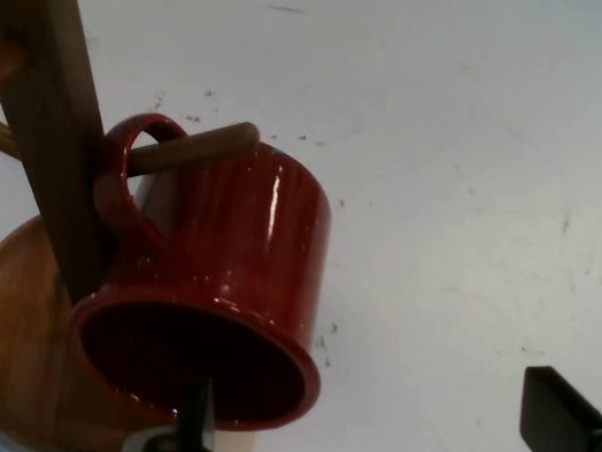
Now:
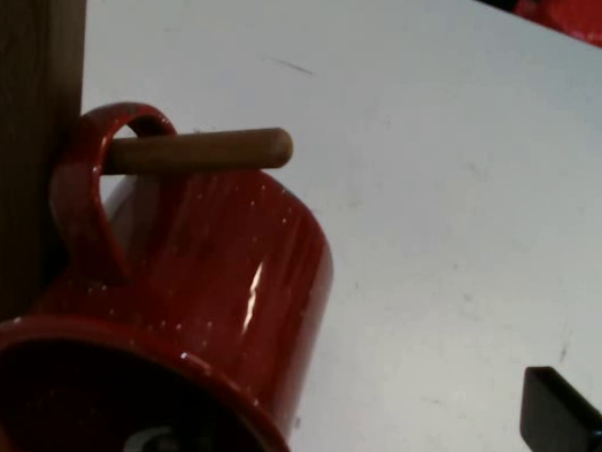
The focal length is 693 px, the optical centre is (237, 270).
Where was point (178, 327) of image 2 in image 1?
[206, 279]
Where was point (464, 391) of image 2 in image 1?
[476, 276]
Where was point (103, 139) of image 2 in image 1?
[124, 151]
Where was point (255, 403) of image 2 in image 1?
[275, 326]
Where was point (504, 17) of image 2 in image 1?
out of view
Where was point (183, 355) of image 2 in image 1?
[215, 300]
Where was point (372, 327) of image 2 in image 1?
[388, 237]
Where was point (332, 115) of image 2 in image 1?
[328, 49]
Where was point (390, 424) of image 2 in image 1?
[413, 316]
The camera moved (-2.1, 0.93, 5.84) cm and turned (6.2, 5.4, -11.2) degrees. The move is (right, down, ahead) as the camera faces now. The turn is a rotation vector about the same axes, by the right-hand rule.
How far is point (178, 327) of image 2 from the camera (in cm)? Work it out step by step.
Match in image 1: (206, 279)
Lens distortion: small
Without the rotation = (206, 279) rotated by (-6.2, -5.4, 11.2) degrees = (131, 342)
Disparity in x = 131 - 178 = -47 px
Pixels from centre = 131 - 237 = -106 px
Depth = (focal length · move right - pixels from centre · move ahead) / disparity = (693 · (-2.1) - (-106) · 5.84) / (-47) = (-1455.3 - (-619.04)) / (-47) = -836.26 / (-47) = 17.8 cm
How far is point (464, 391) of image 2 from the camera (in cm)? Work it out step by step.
Match in image 1: (476, 276)
Lens distortion: small
Without the rotation = (476, 276) rotated by (-6.2, -5.4, 11.2) degrees = (395, 389)
Disparity in x = 395 - 464 = -69 px
Pixels from centre = 395 - 237 = 158 px
Depth = (focal length · move right - pixels from centre · move ahead) / disparity = (693 · (-2.1) - 158 · 5.84) / (-69) = (-1455.3 - 922.72) / (-69) = -2378.02 / (-69) = 34.5 cm
